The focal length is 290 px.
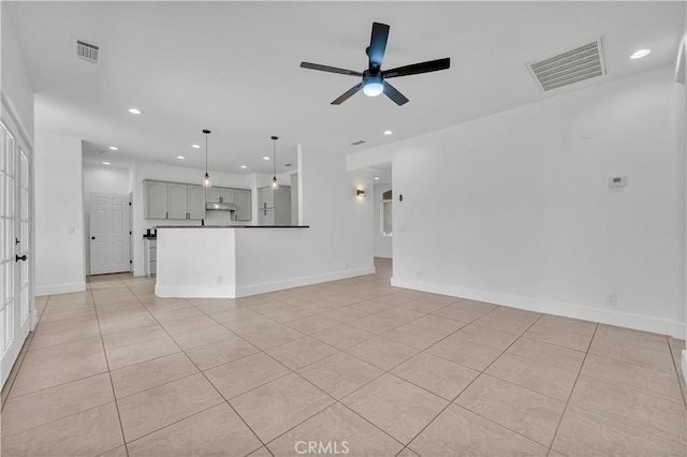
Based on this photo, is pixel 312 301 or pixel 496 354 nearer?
pixel 496 354

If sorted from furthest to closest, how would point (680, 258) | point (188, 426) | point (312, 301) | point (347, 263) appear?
1. point (347, 263)
2. point (312, 301)
3. point (680, 258)
4. point (188, 426)

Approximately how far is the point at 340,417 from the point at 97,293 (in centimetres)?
558

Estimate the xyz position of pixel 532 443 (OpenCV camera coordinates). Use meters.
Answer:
(1.02, 1.15, 1.53)

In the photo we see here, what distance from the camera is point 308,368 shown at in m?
2.34

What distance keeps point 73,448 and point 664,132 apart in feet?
18.1

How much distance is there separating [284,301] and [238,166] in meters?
4.90

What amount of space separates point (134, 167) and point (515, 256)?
27.6 ft

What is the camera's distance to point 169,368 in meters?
2.36

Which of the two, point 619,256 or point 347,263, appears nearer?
point 619,256

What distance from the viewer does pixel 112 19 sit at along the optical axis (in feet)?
7.48

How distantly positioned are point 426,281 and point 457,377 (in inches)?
117

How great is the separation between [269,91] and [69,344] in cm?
345

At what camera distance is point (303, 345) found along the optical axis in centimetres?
278

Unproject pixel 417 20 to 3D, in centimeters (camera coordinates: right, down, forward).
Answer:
(60, -169, 232)

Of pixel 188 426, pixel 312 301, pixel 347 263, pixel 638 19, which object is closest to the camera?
pixel 188 426

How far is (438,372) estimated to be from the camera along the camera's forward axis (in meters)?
2.27

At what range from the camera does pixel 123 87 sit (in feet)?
11.1

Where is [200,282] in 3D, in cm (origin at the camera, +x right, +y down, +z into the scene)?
(-239, 90, 475)

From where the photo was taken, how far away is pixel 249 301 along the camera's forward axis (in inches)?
175

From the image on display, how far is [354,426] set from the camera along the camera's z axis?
5.48ft

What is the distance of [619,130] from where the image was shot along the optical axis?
3268 millimetres
